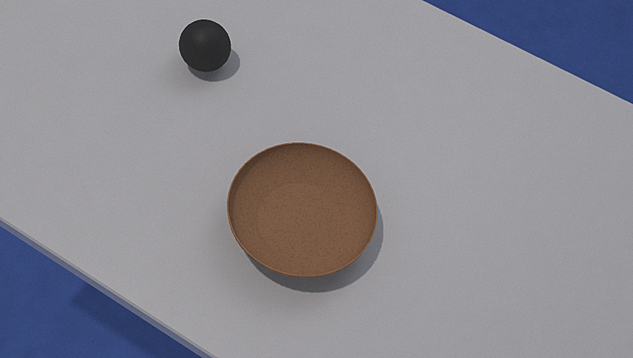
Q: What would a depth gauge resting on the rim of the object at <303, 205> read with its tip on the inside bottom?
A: 0.031 metres
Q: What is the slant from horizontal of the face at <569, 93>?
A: 0 degrees
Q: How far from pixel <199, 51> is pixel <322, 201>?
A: 0.207 metres
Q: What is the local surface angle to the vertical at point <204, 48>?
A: 41 degrees
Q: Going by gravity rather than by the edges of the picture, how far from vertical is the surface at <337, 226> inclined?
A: 90 degrees
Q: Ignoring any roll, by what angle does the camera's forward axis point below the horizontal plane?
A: 58 degrees
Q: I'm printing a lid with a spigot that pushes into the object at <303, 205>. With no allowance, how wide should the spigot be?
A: 0.140 metres
